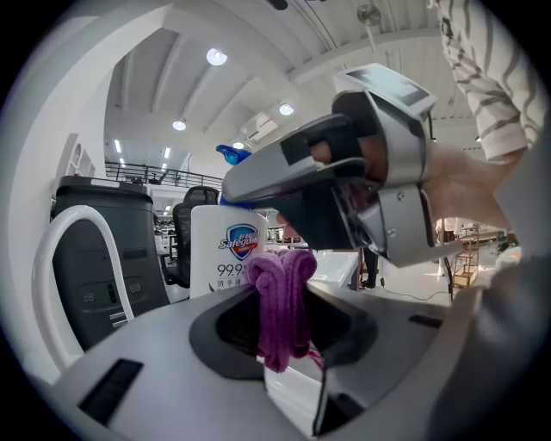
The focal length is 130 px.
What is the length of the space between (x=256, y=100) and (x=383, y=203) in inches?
221.63

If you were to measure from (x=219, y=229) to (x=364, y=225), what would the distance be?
12.1cm

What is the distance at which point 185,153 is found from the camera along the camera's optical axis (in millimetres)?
4536

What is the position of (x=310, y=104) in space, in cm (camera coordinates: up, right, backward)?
(153.6, 44.0, -137.5)

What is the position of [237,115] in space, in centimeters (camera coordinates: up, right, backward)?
(416.6, -161.2, -428.8)

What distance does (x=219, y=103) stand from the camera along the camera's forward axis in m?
3.643

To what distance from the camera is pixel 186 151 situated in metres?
4.453

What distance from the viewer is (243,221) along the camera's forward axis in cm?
11.9

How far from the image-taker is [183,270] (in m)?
0.818

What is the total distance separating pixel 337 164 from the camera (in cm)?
8.3

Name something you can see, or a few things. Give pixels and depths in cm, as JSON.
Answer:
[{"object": "bunched purple cloth", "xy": [284, 297], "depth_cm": 6.4}]

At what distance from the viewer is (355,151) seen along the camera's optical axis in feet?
0.263

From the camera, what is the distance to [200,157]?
4958 mm

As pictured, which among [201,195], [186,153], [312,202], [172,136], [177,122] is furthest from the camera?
[186,153]

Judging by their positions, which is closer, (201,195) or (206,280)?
(206,280)

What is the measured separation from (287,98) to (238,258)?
1883 millimetres

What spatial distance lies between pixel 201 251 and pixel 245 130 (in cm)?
615.6
